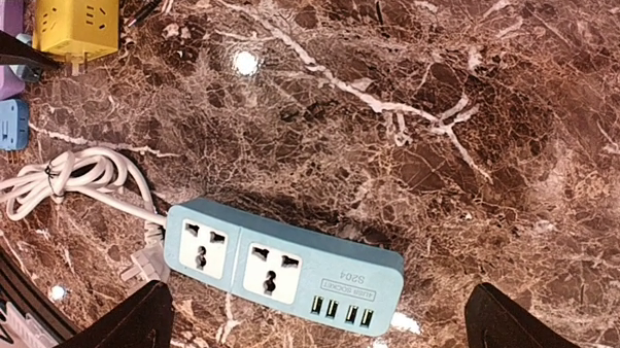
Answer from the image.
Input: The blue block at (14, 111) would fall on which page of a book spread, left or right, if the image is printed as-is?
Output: left
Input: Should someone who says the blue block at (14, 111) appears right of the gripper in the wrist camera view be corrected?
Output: yes
